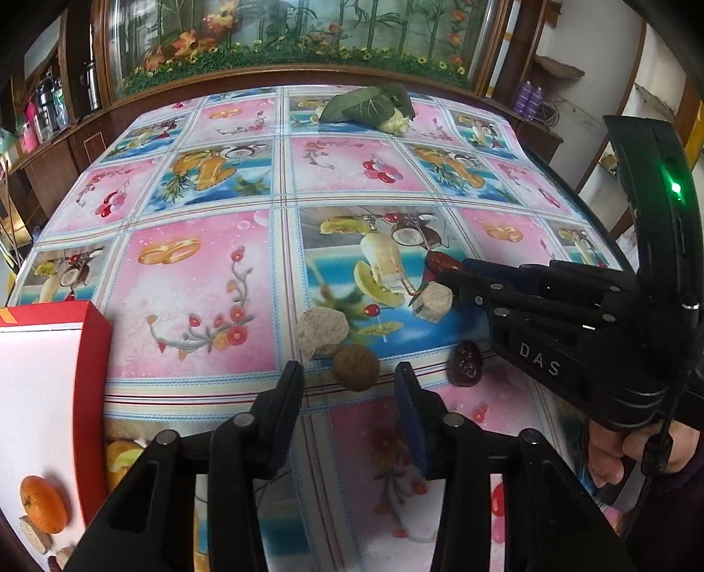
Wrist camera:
Looking at the dark red date @ [466, 364] and the leafy green vegetable @ [373, 108], what sits nearer the lens is the dark red date.
Between the beige hexagonal block @ [321, 331] and the spot at pixel [226, 440], the lens is nearest to the spot at pixel [226, 440].
From the lens, the fruit-print cloth @ [198, 286] is about 15.1 cm away.
Measured in 3D, the distance from the beige hexagonal block @ [321, 331] to the round brown fruit @ [356, 367] is 2.4 cm.
A straight line from the spot at pixel [226, 440] to the dark red date @ [466, 364] would be 11.6 cm long.
From the look of it, the spot at pixel [466, 343] is 13.8 cm from the camera.
Measured from the camera, the round brown fruit @ [356, 367] is 11.9 cm away.
The spot at pixel [148, 185] appears at a camera distance of 20.7 cm.
